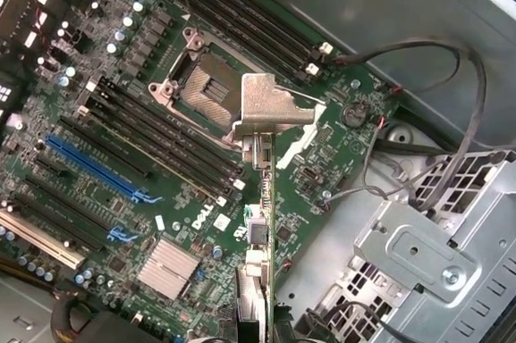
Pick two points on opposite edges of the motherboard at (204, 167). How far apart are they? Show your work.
Actual size ≈ 29.0 cm
Endpoints: (35, 69), (316, 233)
Size in pixels = sqrt((316 - 35)^2 + (233 - 69)^2) = 325 px
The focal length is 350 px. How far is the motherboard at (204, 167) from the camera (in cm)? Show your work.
Distance from the camera = focal length * actual size / size in pixels = 350 * 29.0 / 325 = 31.2 cm
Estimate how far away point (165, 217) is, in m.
0.325
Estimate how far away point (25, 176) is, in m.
0.313
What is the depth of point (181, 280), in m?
0.325
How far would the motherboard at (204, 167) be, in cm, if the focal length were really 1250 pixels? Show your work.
Distance from the camera = focal length * actual size / size in pixels = 1250 * 29.0 / 325 = 111.5 cm
